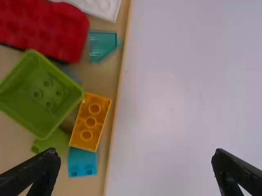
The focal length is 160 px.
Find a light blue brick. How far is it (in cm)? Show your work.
Location: (82, 163)
Edge pixels: (67, 162), (97, 162)
Size in the image = 97 - 67 = 30 px
Actual size ≈ 3.3 cm
Depth = focal length × actual size / size in the image = 160 × 3.3 / 30 = 17.6 cm
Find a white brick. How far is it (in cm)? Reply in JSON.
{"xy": [102, 7], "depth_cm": 18.0}
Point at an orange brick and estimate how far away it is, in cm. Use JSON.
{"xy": [90, 121], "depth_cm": 18.3}
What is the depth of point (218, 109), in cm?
22.9
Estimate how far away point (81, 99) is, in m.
0.16
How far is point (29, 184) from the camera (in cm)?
6.9
